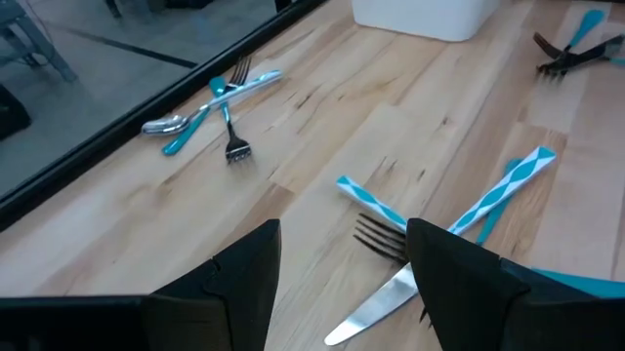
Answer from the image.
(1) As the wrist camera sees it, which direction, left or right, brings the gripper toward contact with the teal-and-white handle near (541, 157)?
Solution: right
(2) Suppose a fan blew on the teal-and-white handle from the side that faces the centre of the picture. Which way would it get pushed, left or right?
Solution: right
